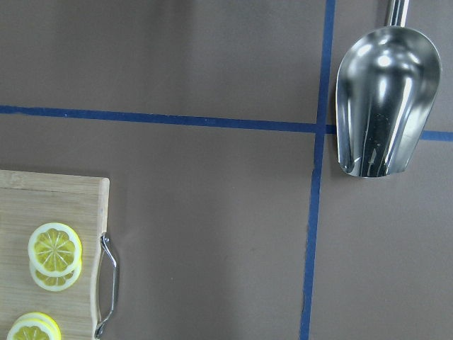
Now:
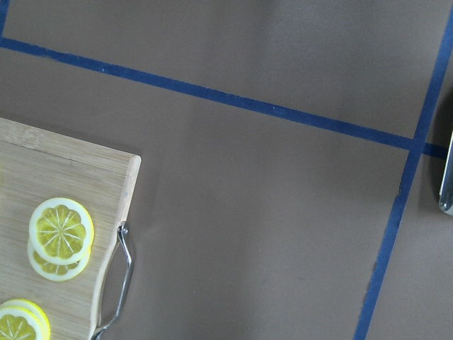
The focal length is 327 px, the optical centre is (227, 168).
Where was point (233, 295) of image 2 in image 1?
[203, 274]
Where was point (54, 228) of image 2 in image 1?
[49, 248]
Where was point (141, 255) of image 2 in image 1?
[124, 257]
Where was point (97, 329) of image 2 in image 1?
[99, 324]
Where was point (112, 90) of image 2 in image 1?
[76, 129]
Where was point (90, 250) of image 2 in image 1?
[81, 260]
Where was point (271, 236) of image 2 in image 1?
[223, 220]
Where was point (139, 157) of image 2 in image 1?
[107, 179]
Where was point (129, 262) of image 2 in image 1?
[115, 264]
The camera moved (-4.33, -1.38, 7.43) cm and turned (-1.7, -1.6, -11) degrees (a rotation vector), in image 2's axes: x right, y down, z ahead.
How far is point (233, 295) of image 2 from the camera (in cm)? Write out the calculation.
In image 1: (203, 274)
Lens distortion: small
With the camera's turn undone = (203, 274) rotated by (1.7, 1.6, 11) degrees = (194, 258)
Parallax in x = 194 - 233 = -39 px
Pixels from centre = 194 - 227 = -33 px
Depth = (focal length * move right - pixels from centre * move ahead) / parallax = (327 * (-4.33) - (-33) * 7.43) / (-39) = (-1415.91 - (-245.19)) / (-39) = -1170.72 / (-39) = 30.0 cm
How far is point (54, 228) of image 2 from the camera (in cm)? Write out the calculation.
In image 1: (49, 248)
Lens distortion: small
With the camera's turn undone = (49, 248) rotated by (1.7, 1.6, 11) degrees = (51, 203)
Parallax in y = 203 - 228 = -25 px
Pixels from centre = 203 - 168 = 35 px
Depth = (focal length * move down - pixels from centre * move ahead) / parallax = (327 * (-1.38) - 35 * 7.43) / (-25) = (-451.26 - 260.05) / (-25) = -711.31 / (-25) = 28.5 cm
